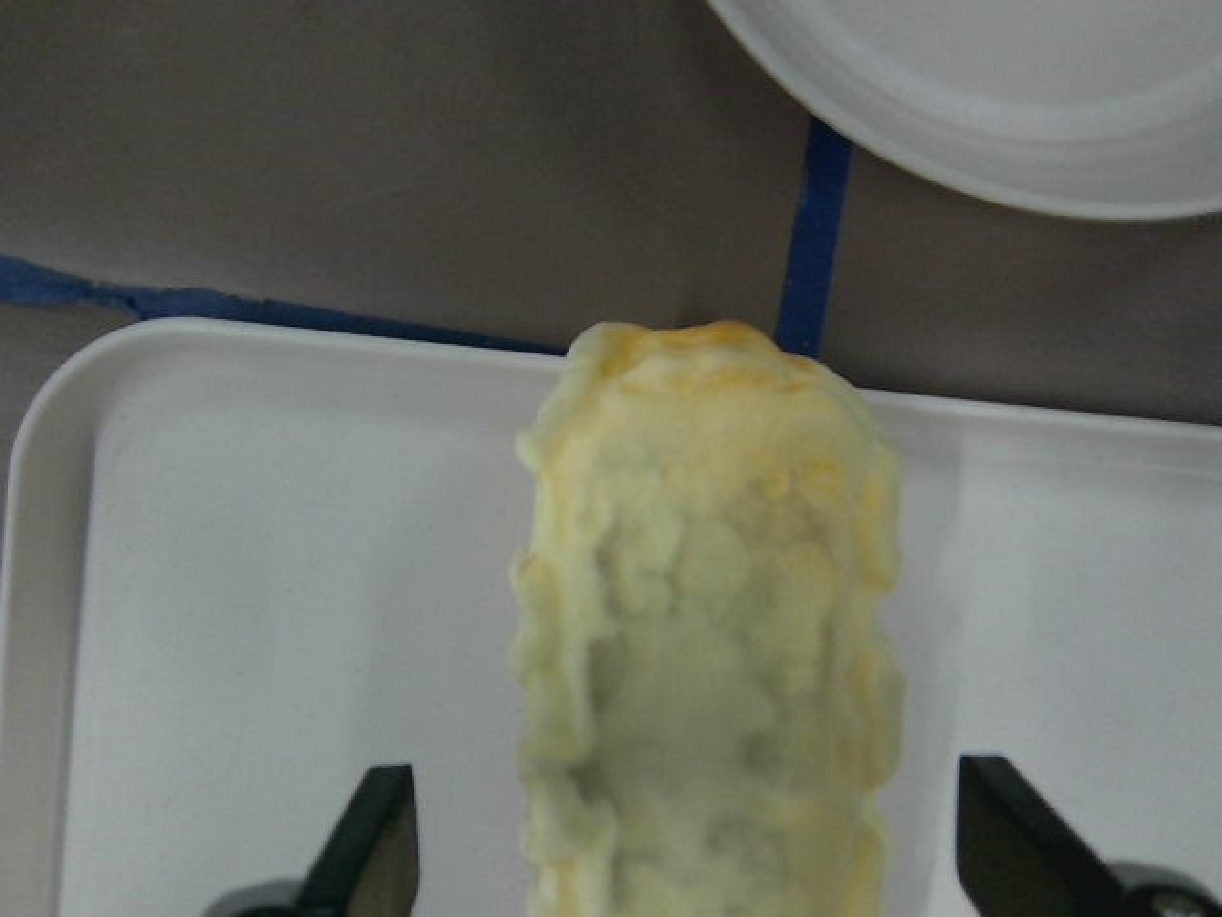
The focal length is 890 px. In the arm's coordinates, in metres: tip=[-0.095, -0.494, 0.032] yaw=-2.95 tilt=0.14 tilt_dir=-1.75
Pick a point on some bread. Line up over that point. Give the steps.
Bread: pixel (699, 631)
Where the gripper would land: (680, 778)
Gap right in the image ~ 0.003 m
Gap up in the image ~ 0.029 m
Image right, in the arm's axes = (cos(yaw), sin(yaw)) = (cos(-2.95), sin(-2.95)) = (-0.982, -0.190)
Image up, in the arm's axes = (-sin(yaw), cos(yaw)) = (0.190, -0.982)
Move = gap right * image right + gap up * image up = 0.003 * (-0.982, -0.190) + 0.029 * (0.190, -0.982) = (0.003, -0.029) m
Target = tip + move = (-0.095, -0.494) + (0.003, -0.029) = (-0.092, -0.523) m
Length of the move = sqrt(0.003**2 + (-0.029)**2) = 0.029 m
Lined up to begin with (within 0.02 m)? 0.029 >= 0.02, so no
